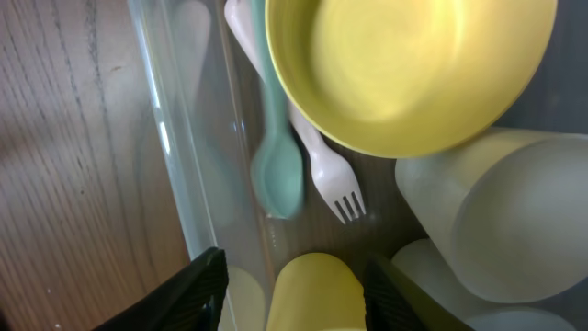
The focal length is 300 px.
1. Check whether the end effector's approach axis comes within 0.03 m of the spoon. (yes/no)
yes
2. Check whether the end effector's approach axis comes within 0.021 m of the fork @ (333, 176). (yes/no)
no
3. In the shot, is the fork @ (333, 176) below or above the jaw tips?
above
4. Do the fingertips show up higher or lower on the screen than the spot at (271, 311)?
higher
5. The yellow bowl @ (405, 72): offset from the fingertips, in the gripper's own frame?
0.069 m right, 0.047 m up, 0.117 m forward
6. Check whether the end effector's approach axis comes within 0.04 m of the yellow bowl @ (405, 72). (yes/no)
no
